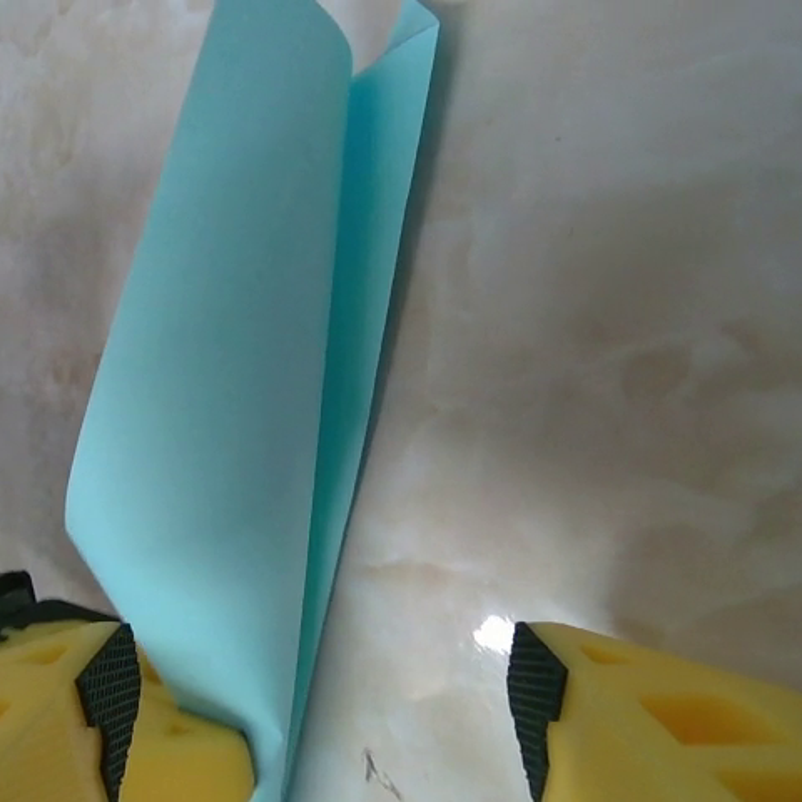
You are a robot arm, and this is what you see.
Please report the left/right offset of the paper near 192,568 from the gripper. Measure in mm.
24 left
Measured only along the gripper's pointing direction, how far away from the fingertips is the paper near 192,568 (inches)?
1.1
